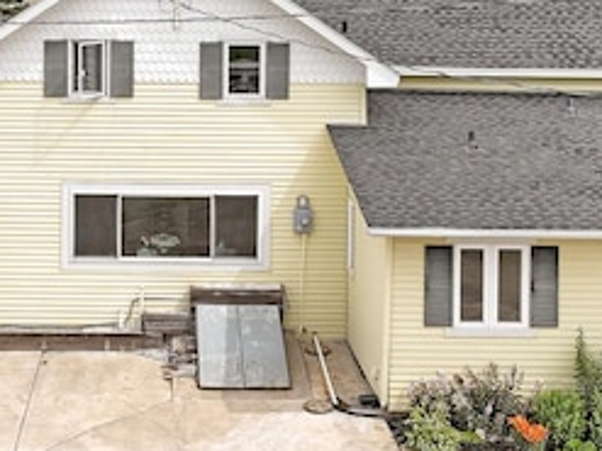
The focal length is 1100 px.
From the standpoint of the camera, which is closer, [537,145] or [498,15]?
[537,145]

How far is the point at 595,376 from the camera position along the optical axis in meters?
13.5

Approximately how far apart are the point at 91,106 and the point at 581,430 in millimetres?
8562

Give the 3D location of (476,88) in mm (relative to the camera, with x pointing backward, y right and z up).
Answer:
(-19009, 2963, 2326)

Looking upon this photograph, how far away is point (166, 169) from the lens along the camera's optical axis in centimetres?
1696

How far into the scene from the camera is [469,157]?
50.9 feet

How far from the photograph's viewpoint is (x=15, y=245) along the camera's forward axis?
1682 centimetres

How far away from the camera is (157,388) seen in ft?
48.7

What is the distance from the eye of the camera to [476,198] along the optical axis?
45.7 feet

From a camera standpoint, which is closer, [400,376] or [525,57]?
[400,376]

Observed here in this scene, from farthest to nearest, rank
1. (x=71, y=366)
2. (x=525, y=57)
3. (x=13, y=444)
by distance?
(x=525, y=57) > (x=71, y=366) > (x=13, y=444)

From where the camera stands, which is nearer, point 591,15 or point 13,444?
point 13,444

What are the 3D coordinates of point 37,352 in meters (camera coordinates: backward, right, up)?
(-16.53, -4.00, -1.93)

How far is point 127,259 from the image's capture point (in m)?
17.0

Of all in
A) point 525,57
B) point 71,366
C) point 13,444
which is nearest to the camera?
point 13,444

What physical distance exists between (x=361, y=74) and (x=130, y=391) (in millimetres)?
6044

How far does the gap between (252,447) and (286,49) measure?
672 centimetres

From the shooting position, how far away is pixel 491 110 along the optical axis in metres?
17.9

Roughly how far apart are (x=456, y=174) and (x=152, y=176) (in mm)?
4864

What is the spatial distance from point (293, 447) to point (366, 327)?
2.89 m

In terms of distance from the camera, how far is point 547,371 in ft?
45.9

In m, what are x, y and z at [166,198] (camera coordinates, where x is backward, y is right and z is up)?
(-17.02, -2.09, 0.42)

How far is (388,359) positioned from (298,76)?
5228mm
